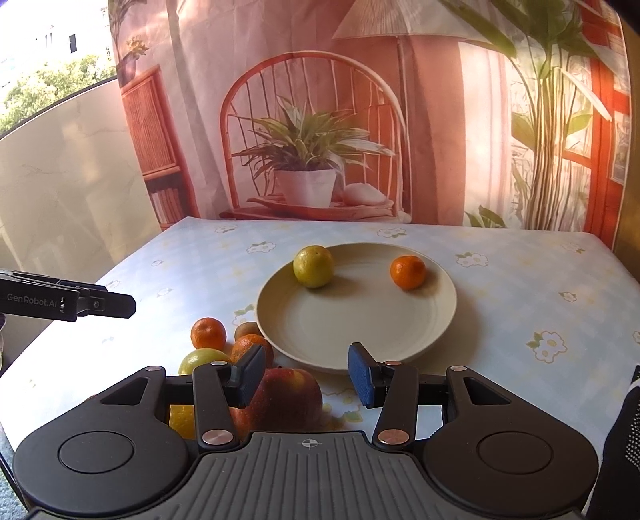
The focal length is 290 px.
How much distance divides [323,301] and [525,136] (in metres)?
0.481

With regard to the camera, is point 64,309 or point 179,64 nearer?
point 64,309

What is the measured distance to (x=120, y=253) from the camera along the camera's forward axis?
0.975 meters

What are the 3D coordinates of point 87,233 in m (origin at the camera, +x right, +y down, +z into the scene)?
(-0.804, -0.171, 0.867)

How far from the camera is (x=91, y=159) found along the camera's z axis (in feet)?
2.547

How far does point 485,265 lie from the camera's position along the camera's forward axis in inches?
13.00

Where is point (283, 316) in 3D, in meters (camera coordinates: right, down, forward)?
(-0.024, 0.037, 0.306)

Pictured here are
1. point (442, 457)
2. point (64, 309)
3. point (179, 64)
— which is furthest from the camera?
point (179, 64)

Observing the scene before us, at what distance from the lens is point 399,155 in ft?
1.663

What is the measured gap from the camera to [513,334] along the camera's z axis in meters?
0.230

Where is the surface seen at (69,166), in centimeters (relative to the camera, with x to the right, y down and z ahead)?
(-82.1, -39.4, 73.1)

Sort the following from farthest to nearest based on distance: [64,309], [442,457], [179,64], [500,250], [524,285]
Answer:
[179,64]
[500,250]
[524,285]
[64,309]
[442,457]

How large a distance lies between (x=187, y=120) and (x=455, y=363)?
2.384ft

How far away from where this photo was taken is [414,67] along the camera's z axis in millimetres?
397

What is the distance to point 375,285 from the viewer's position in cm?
32.4

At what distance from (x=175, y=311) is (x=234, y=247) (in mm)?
166

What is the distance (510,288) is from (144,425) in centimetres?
35.5

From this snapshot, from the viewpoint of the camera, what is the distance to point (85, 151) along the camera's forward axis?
0.749 metres

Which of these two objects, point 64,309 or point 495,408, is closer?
point 495,408

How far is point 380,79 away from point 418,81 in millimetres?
68

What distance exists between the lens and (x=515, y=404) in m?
0.060

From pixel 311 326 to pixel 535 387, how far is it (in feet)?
0.713

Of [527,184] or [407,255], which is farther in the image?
[527,184]
